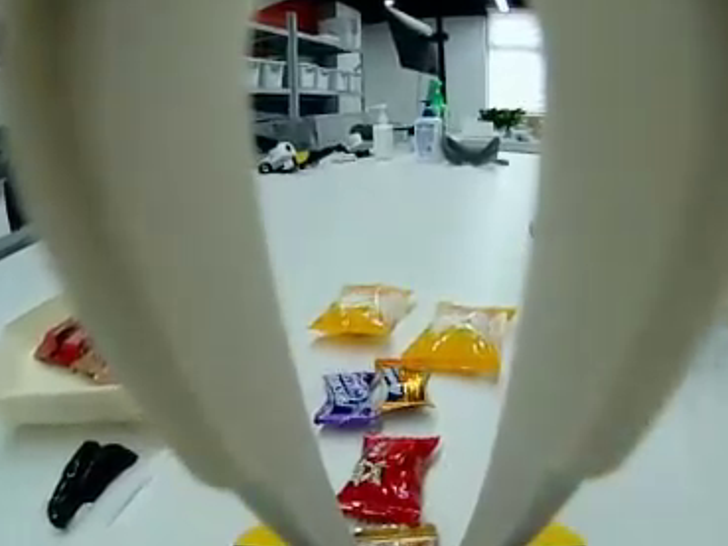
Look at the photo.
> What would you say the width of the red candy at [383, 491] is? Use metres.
Roughly 0.024 meters
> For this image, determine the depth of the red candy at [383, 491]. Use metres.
Roughly 0.133 meters
